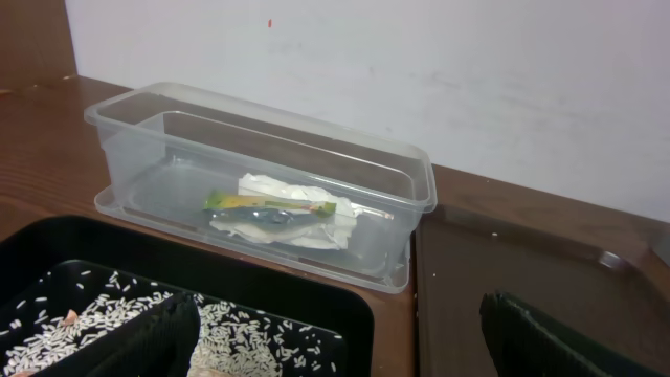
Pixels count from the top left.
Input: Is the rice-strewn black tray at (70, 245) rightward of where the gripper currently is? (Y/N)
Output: N
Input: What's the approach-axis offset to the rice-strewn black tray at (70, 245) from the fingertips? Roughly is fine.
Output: approx. 0.16m
